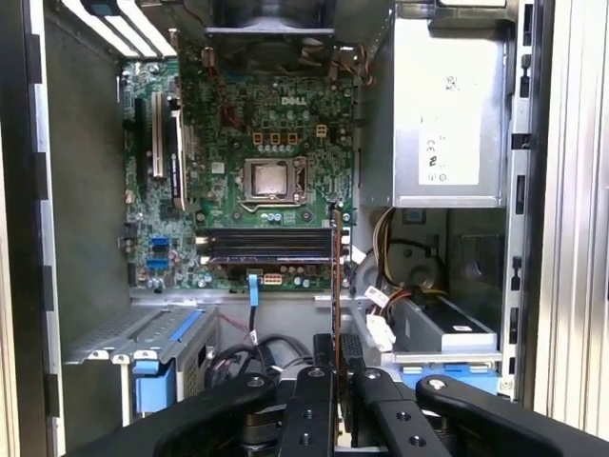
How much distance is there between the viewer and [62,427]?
10.46 inches

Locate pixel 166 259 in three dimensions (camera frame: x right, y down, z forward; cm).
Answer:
(-15.0, 2.9, 40.8)

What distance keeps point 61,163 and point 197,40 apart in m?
0.162

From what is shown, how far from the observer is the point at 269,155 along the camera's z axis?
40.1 centimetres

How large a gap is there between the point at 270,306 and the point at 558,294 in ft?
0.917

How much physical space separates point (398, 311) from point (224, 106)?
0.284m

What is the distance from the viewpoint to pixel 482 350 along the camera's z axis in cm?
27.1

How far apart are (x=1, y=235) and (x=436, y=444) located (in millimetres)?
286

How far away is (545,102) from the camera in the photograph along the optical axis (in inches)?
9.74

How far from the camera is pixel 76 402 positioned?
28.5 centimetres

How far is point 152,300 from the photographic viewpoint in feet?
1.371

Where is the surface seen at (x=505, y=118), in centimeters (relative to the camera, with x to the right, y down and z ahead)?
(13.9, -7.9, 25.9)

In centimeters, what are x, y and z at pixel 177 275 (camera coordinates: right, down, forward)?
(-14.0, 4.7, 41.1)

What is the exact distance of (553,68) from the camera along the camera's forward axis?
0.245 m

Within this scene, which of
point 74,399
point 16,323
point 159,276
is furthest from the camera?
point 159,276

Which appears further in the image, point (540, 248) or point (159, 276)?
point (159, 276)

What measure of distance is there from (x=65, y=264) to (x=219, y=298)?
0.546 feet

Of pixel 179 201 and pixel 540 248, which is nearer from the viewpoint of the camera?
pixel 540 248

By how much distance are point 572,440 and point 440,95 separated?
0.230 metres

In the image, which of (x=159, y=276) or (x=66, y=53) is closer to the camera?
(x=66, y=53)

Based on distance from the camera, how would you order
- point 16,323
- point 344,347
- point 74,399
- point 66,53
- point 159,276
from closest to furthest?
point 344,347
point 16,323
point 74,399
point 66,53
point 159,276

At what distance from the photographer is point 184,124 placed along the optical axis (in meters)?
0.330

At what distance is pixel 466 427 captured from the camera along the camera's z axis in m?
0.097
